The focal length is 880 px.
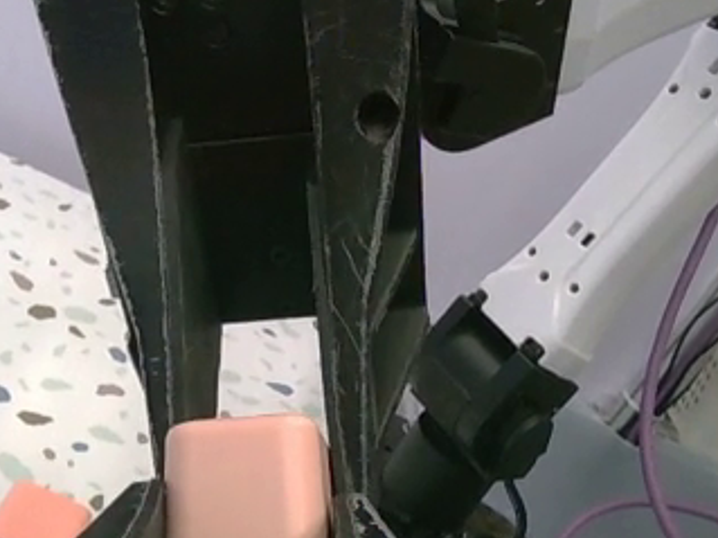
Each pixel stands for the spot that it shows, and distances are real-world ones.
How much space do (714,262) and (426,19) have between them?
57.4 centimetres

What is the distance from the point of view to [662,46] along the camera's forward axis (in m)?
0.746

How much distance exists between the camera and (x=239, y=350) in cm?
64.9

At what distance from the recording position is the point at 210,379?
0.626 feet

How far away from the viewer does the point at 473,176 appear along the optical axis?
0.791 metres

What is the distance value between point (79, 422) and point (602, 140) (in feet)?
1.656

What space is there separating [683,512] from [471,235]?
0.993ft

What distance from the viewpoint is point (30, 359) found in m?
0.521

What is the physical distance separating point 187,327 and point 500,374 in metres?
0.334

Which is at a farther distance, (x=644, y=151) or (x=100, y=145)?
(x=644, y=151)

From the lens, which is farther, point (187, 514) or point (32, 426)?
point (32, 426)

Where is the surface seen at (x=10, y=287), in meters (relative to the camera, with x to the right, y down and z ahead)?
(-0.234, 0.012, 0.574)

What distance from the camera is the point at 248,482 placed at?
0.135 metres

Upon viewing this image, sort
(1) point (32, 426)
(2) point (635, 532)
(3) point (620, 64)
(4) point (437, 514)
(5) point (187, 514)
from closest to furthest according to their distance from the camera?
(5) point (187, 514) → (1) point (32, 426) → (4) point (437, 514) → (2) point (635, 532) → (3) point (620, 64)

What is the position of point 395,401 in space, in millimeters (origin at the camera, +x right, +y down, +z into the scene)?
(8, 29, 188)

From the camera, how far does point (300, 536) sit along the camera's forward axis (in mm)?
131

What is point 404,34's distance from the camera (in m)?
0.173

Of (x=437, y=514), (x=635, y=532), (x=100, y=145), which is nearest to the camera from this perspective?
(x=100, y=145)

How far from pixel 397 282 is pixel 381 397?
27 mm

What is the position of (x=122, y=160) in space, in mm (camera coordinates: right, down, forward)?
(-47, -21, 172)

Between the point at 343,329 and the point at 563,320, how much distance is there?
1.095 feet

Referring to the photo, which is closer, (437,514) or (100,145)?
(100,145)

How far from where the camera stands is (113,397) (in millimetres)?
529
